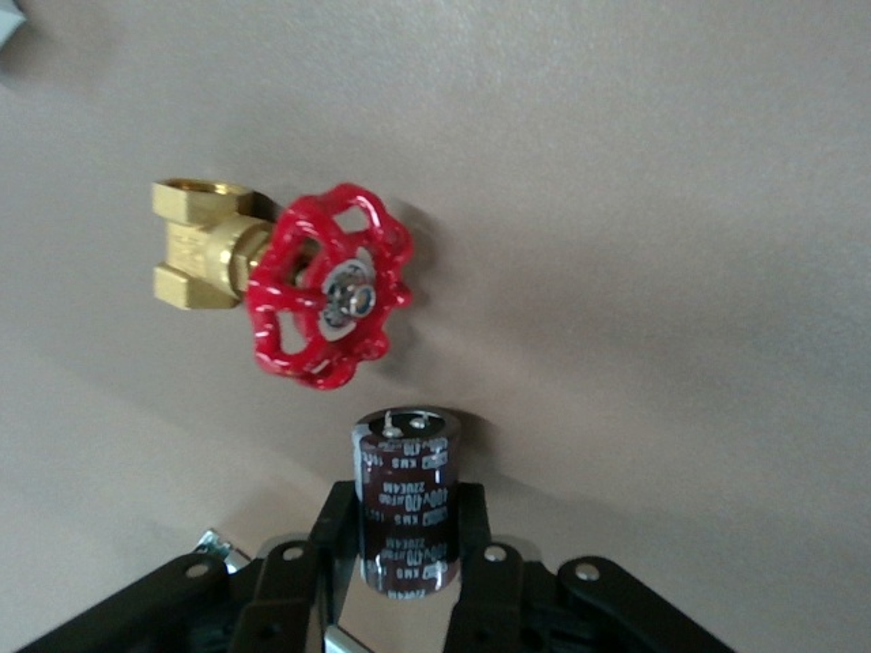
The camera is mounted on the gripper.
narrower than 0.06 m, the capacitor near (x=402, y=502)? Yes or no?
yes
Measure longest side of the capacitor near (x=402, y=502).
0.052 m
Report the point-to-point distance between the capacitor near (x=402, y=502) and the red-wheeled valve near (x=328, y=287).
0.059 m
How far away from the viewer does the capacitor near (x=402, y=502) sit?
0.139 m
